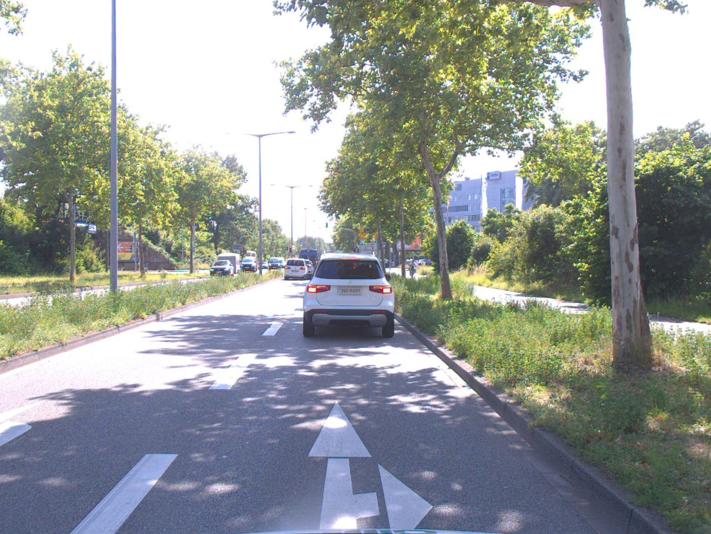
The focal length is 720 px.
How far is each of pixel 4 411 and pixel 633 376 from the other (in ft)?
23.0

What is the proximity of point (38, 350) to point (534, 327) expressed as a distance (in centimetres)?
791

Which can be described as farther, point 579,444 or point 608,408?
point 608,408

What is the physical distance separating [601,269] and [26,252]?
48260 millimetres

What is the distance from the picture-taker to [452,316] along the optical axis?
15.0 m

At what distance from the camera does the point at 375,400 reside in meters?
7.91

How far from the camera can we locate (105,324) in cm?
1391

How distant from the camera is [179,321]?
17.8 meters

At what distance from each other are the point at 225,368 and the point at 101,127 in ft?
97.4

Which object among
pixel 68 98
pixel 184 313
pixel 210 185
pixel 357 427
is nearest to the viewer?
pixel 357 427

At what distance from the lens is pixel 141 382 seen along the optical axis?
888 cm

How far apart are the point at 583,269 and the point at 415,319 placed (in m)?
13.8

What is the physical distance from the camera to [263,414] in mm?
7105

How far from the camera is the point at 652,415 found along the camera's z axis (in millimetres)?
6694

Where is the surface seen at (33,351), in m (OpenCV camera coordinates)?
(-4.72, 1.17, 10.41)

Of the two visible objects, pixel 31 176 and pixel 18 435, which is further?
pixel 31 176

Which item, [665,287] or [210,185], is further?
[210,185]

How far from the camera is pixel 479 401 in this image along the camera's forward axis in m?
7.89

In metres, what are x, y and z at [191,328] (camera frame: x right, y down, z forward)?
(-3.67, 1.31, 15.94)

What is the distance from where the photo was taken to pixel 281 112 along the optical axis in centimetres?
2476

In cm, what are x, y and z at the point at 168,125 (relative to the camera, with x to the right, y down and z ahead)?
(-1401, -1008, 5331)

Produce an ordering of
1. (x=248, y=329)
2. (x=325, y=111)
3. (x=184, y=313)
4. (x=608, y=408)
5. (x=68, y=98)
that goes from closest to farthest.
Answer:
(x=608, y=408) < (x=248, y=329) < (x=184, y=313) < (x=325, y=111) < (x=68, y=98)

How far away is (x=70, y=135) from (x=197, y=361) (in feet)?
94.0
